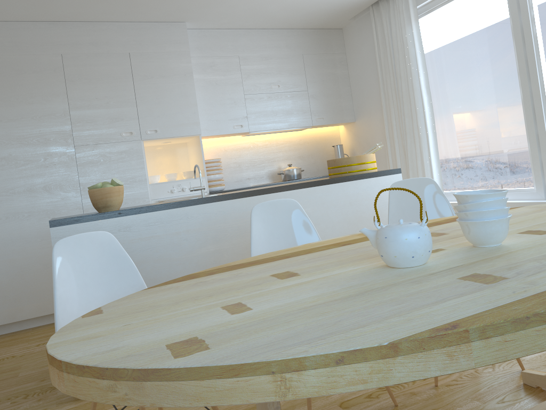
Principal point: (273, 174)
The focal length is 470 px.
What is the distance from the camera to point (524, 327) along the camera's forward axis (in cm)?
78

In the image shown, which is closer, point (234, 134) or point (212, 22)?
point (212, 22)

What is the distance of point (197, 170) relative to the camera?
16.6ft

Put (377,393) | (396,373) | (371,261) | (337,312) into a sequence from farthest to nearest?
(377,393)
(371,261)
(337,312)
(396,373)

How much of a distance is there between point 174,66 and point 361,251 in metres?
3.66

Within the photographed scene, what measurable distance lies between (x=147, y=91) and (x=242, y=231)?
223 cm

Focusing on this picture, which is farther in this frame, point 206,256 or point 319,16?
point 319,16

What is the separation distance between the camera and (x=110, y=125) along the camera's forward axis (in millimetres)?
4446

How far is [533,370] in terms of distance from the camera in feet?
6.50

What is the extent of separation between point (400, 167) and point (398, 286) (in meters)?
4.06

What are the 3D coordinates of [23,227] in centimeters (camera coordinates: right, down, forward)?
(-217, 46, 411)

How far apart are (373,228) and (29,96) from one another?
10.4ft

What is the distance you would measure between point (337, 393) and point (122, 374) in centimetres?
36

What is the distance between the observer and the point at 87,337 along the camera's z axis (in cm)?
101

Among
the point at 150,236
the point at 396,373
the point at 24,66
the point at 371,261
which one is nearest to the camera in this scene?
the point at 396,373

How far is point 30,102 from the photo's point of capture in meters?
4.19

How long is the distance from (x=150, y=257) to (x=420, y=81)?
3.13 meters

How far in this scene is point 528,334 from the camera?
781 mm

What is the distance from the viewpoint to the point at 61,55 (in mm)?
4314

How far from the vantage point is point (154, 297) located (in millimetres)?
1318

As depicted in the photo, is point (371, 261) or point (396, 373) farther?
point (371, 261)

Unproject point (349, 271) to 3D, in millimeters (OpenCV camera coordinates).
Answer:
(210, 264, 1294)

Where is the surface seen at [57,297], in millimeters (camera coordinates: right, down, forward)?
(-753, 428, 1653)
